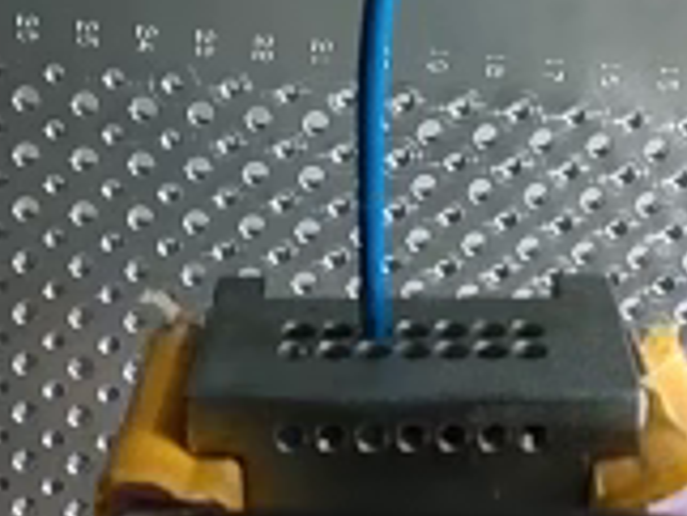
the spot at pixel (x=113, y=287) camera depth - 18.5 in
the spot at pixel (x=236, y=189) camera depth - 17.9 in
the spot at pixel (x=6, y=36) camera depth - 17.2 in
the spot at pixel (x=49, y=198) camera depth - 18.0 in
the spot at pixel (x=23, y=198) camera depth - 18.1 in
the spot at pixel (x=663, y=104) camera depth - 17.3 in
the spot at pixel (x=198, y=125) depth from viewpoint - 17.6 in
